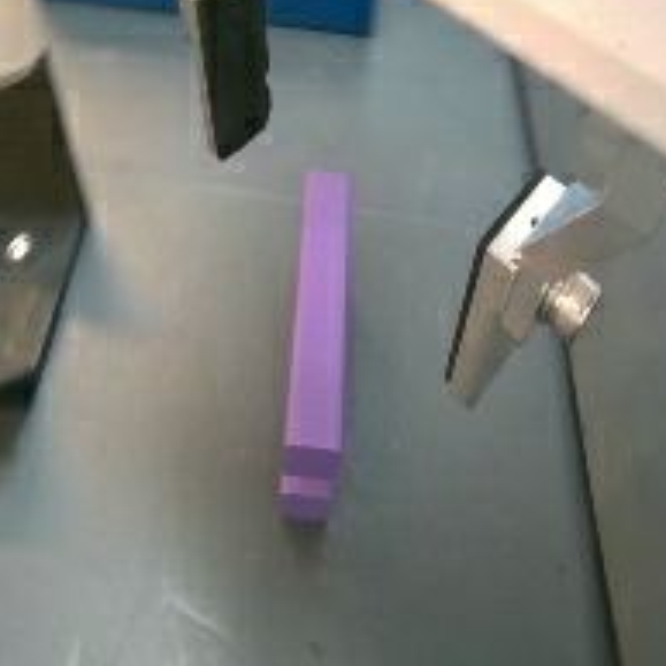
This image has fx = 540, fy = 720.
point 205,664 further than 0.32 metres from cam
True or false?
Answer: False
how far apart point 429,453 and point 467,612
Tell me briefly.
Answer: About 0.053 metres.
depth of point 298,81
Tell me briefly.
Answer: Roughly 0.348 metres from the viewpoint.
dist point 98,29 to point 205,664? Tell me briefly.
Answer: Looks like 0.304 metres.
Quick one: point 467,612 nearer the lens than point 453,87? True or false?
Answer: True
